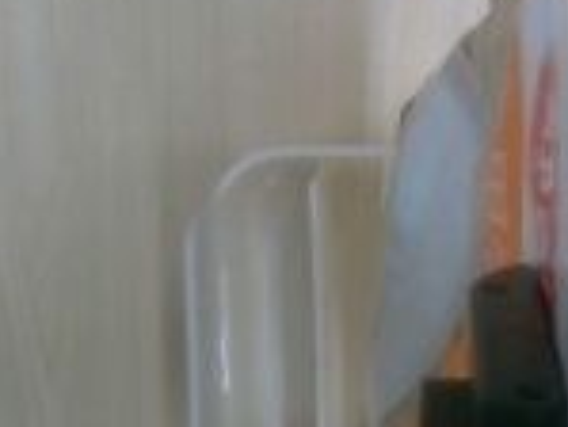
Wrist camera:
> Which lies at the greater depth: point (501,329) or point (280,207)?
I think point (280,207).
> Quick one: depth of point (139,329)? Give it in mm.
Maybe 358 millimetres.
> point (398,20) further than 510 millimetres from cam
nope
> Compare point (85,360) with point (234,173): which one is closer to the camera?
Point (234,173), I think.
> Work out how far point (264,322) is from the camera's viewpoint. Give it in mm.
About 350 millimetres from the camera.
